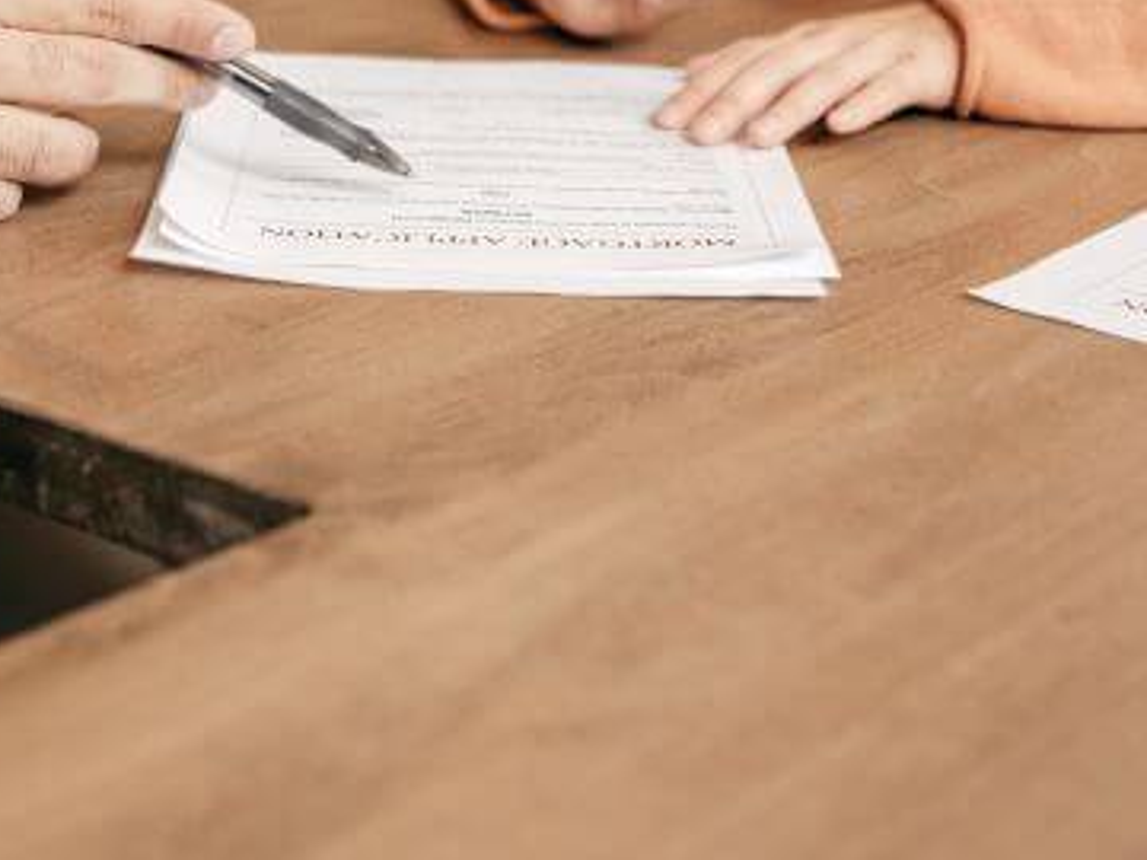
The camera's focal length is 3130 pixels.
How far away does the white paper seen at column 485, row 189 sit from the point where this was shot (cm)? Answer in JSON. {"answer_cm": 102.7}
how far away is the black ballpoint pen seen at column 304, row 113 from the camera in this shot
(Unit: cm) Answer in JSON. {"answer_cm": 102.6}
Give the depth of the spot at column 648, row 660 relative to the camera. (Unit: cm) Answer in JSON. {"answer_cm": 75.2}
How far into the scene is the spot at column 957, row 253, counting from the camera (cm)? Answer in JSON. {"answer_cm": 98.7}
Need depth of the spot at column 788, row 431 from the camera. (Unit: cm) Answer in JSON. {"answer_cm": 85.6}
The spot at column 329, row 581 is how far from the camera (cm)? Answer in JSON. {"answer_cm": 78.2}
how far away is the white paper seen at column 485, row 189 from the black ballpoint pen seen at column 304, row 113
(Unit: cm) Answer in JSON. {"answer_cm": 6.5}
